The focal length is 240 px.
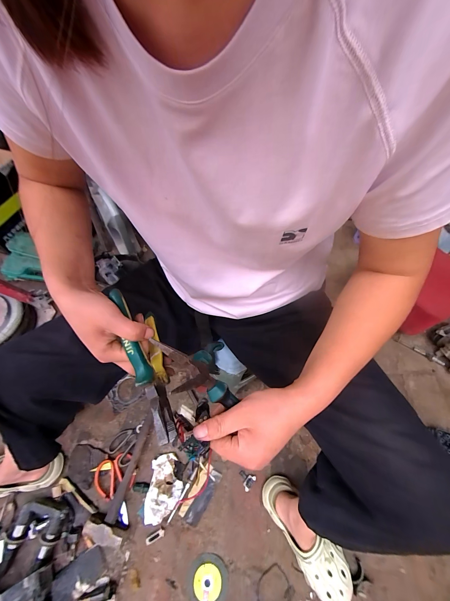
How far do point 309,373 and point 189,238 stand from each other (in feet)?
0.702

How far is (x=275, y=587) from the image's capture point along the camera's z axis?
0.576 meters

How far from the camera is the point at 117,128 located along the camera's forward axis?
0.654ft

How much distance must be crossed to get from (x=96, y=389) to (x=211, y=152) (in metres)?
0.523

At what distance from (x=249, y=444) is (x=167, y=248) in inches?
9.43

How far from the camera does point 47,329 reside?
1.349 ft

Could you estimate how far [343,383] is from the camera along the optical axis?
0.264 meters

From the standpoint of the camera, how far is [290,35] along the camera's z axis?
0.125 m

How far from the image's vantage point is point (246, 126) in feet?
0.522

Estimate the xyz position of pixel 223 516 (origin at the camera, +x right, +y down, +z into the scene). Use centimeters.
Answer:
(-0.4, 57.0, 62.9)

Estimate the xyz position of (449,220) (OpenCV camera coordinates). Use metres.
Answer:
(0.196, -0.070, 0.207)

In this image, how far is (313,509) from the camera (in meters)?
0.481

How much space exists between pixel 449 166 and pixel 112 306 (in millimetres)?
326

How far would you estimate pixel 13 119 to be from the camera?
0.765 feet

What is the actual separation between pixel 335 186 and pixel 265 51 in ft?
0.308

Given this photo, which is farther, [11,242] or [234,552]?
[11,242]

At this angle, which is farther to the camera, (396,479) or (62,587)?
(62,587)

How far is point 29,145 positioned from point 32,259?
98.6 cm

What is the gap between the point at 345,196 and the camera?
185 mm

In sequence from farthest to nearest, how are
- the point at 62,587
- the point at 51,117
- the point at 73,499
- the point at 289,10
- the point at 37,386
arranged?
1. the point at 73,499
2. the point at 62,587
3. the point at 37,386
4. the point at 51,117
5. the point at 289,10

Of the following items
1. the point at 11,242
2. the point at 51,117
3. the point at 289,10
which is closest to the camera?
the point at 289,10

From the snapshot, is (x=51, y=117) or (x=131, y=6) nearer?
(x=131, y=6)

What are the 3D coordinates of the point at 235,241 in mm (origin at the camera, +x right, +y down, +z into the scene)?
(12, -67, 267)
